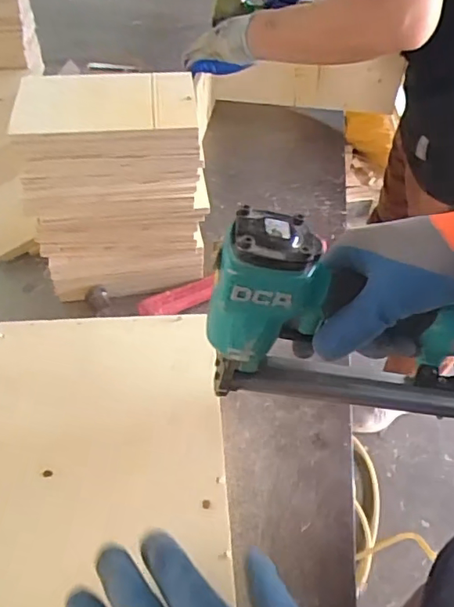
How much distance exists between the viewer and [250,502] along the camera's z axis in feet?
1.74

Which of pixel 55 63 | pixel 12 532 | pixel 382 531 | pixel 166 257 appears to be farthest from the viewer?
pixel 382 531

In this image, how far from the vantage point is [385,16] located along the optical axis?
0.68 m

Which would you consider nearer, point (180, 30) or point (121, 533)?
point (121, 533)

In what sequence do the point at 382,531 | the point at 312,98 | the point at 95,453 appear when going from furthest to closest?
the point at 382,531 > the point at 312,98 > the point at 95,453

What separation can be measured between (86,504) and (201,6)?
1297mm

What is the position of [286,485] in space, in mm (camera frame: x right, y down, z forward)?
(61, 187, 546)

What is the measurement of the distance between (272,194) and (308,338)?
1.667 ft

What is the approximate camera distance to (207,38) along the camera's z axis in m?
0.86

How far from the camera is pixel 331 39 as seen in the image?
0.75 m

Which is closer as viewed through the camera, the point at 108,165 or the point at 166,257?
the point at 108,165

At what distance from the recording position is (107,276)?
2.178 ft

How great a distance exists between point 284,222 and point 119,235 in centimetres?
32.0

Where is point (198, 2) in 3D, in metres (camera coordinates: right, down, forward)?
(-0.073, -0.769, 1.359)

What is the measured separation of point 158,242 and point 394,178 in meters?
0.75

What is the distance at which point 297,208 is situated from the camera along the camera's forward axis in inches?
33.40

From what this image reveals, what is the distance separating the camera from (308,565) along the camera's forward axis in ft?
1.64

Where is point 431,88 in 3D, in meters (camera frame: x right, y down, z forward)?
(0.374, -0.393, 0.974)

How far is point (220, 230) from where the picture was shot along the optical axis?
799 millimetres

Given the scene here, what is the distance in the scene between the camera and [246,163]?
0.93m

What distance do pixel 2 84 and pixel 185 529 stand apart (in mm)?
967

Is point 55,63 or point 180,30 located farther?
point 180,30

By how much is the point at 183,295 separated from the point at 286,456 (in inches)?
9.22
